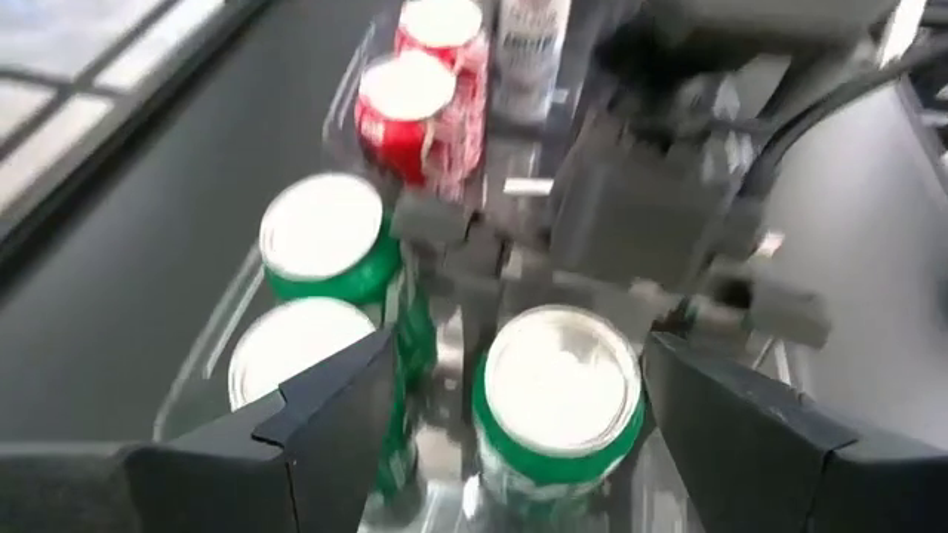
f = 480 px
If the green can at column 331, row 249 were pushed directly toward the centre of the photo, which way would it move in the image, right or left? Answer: right
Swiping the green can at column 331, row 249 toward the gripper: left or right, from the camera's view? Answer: right
